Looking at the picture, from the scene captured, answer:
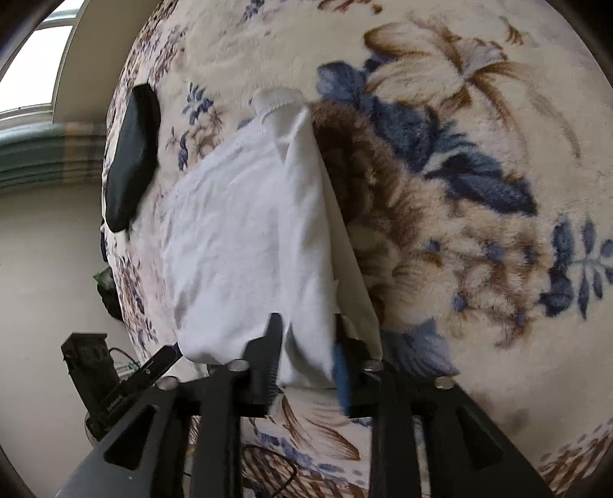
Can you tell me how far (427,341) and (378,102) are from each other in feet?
0.576

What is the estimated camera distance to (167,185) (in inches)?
13.08

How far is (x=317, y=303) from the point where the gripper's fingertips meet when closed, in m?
0.017

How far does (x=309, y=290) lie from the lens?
124 mm

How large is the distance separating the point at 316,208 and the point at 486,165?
11.2 cm

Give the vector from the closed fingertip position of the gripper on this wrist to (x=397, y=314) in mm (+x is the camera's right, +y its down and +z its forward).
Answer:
(65, 2, 31)

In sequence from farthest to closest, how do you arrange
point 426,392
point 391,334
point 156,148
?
1. point 156,148
2. point 391,334
3. point 426,392

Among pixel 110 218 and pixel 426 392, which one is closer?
pixel 426 392

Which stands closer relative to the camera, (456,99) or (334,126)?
(456,99)

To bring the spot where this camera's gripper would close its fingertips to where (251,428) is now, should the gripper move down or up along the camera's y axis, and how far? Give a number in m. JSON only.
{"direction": "down", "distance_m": 0.229}

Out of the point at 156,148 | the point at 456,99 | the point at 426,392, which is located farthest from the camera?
the point at 156,148

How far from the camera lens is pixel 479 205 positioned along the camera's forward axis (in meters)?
0.117

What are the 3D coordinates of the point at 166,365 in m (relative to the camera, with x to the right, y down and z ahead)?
(-0.142, 0.107, 0.200)

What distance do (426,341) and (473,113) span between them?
16.1 centimetres

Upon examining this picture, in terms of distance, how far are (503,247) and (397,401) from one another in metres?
0.120

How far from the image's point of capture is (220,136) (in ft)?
0.800

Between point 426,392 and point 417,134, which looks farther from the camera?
point 417,134

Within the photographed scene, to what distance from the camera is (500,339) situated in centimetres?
11.5

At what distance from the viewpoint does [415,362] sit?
15.5 cm

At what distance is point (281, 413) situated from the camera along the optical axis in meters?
0.251

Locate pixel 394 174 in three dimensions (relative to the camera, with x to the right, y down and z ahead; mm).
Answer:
(60, -58, 147)

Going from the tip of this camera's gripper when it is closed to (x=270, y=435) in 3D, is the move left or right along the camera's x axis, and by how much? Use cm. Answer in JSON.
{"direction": "left", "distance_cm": 5.2}

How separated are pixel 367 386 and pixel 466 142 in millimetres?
149

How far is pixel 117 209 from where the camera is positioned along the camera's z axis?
408 mm

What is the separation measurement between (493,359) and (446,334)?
4.4 centimetres

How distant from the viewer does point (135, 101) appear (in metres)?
0.302

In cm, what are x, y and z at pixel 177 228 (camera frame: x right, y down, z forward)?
(-13.4, -3.4, 22.6)
